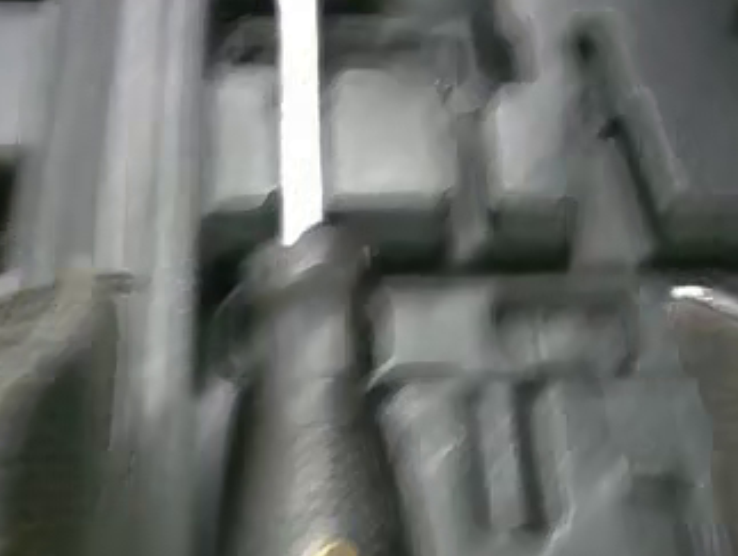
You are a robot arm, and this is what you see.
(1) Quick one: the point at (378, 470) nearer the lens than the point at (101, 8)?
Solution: Yes
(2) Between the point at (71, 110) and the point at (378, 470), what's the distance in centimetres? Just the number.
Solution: 6.9
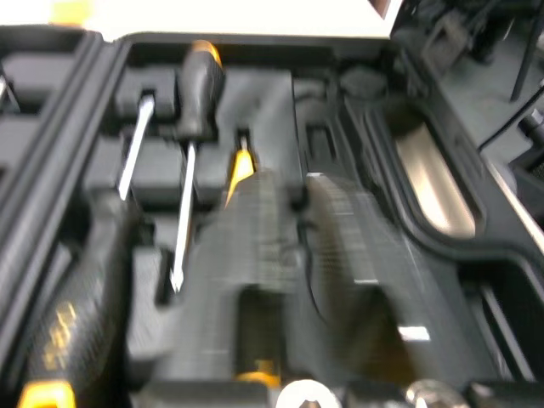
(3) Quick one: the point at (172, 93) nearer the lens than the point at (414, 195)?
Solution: No
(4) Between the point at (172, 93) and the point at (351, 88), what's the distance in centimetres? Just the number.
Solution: 10.4
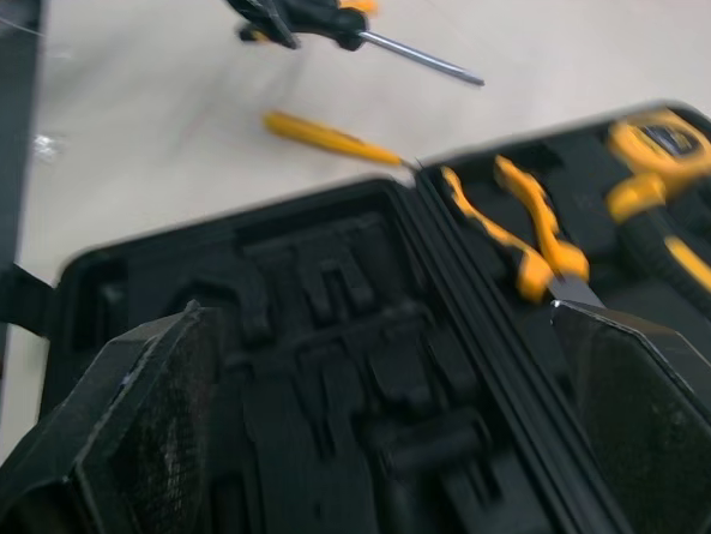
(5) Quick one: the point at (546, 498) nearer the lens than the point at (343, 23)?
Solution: Yes
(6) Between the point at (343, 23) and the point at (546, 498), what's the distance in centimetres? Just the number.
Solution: 25.6
